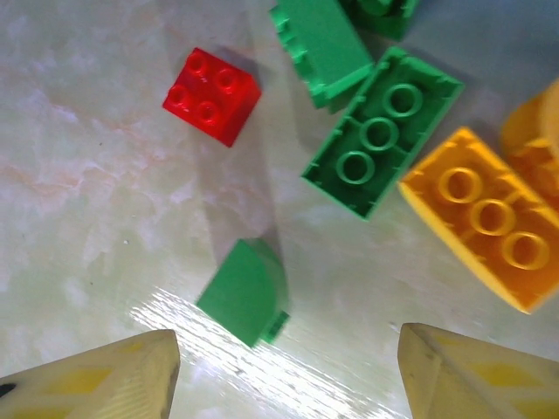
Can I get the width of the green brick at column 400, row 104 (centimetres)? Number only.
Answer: 3.2
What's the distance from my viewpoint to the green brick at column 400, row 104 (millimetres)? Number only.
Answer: 136
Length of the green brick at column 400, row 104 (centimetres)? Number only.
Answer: 6.2
